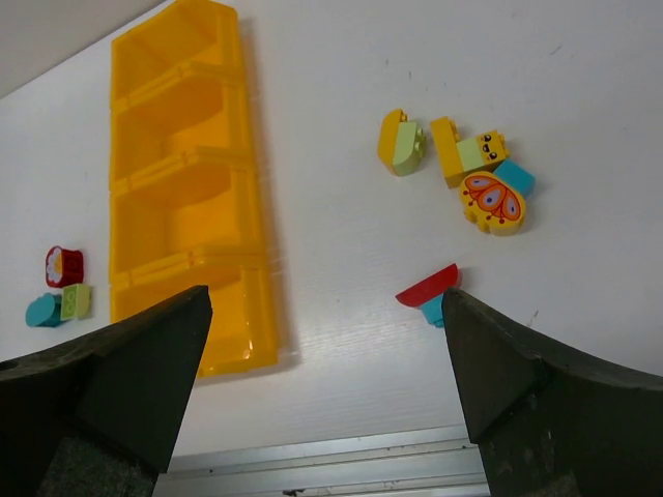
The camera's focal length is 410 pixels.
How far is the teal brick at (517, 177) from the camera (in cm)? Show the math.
True size ≈ 3.6 cm
Endpoints: (499, 164), (533, 189)
Apparent size = sqrt((533 - 499)^2 + (189 - 164)^2) = 42 px
Distance from the camera = focal length * true size / apparent size = 410 * 3.6 / 42 = 35.1 cm
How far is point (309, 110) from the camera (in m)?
0.506
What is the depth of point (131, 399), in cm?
9.4
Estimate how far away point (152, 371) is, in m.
0.106
